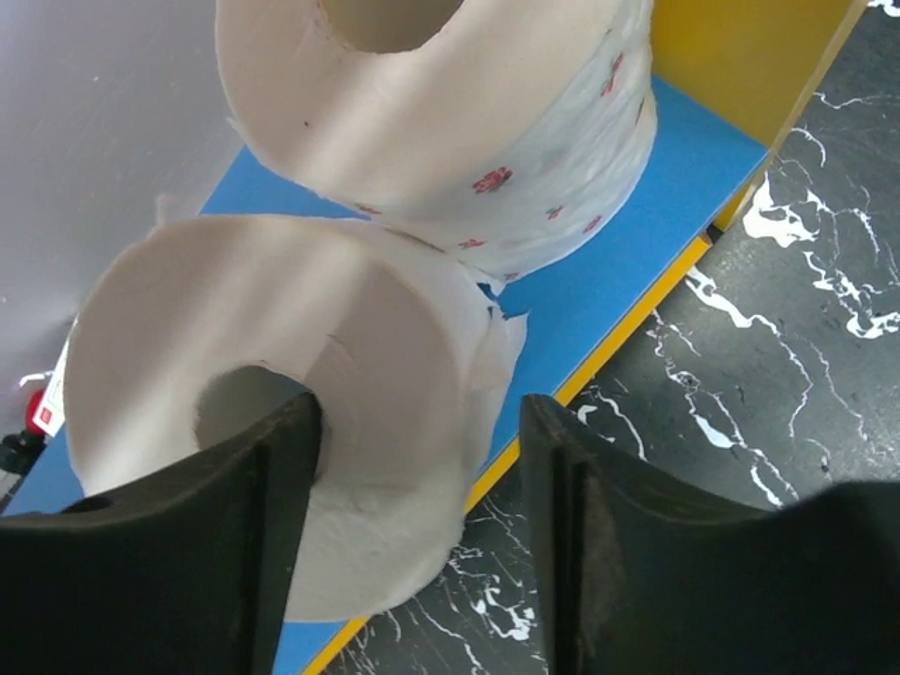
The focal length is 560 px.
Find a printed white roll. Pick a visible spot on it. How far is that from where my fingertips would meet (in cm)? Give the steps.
Where the fingertips would meet: pixel (420, 405), depth: about 14.9 cm
Printed white roll: pixel (348, 308), depth: about 13.6 cm
Forward = object depth - fingertip depth = 13.6 - 14.9 = -1.3 cm
Right of the fingertips: about -1.7 cm
Down from the fingertips: about -2.5 cm
Distance = sqrt(forward^2 + right^2 + down^2) = sqrt((-1.3)^2 + (-1.7)^2 + (-2.5)^2) = 3.3 cm
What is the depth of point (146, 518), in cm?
6.7
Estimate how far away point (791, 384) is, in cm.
32.1
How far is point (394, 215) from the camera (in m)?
0.136
